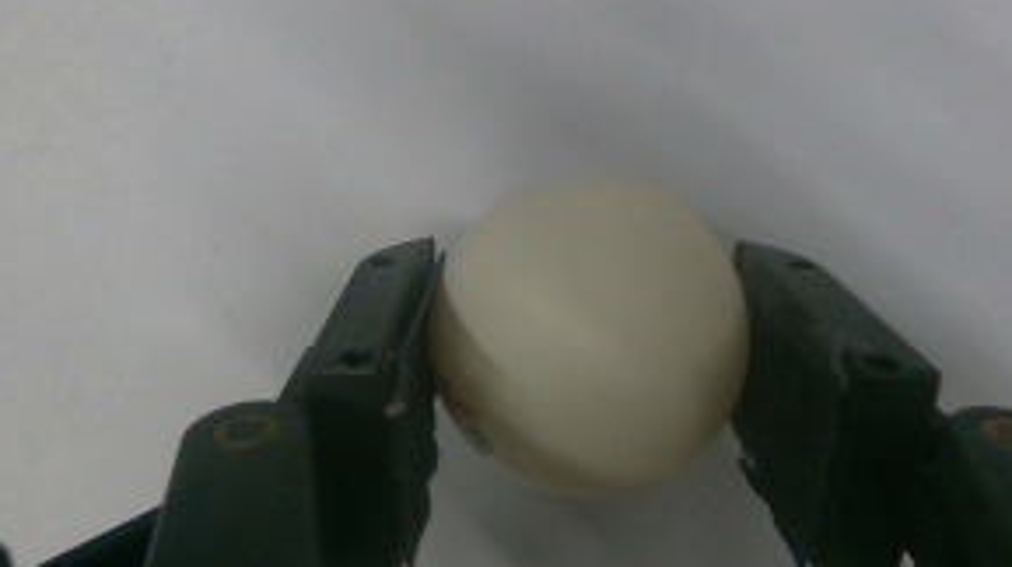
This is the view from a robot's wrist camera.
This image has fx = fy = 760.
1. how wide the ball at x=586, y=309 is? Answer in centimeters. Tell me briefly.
To fit around the ball at x=586, y=309, the fingers should spread 3.2 cm.
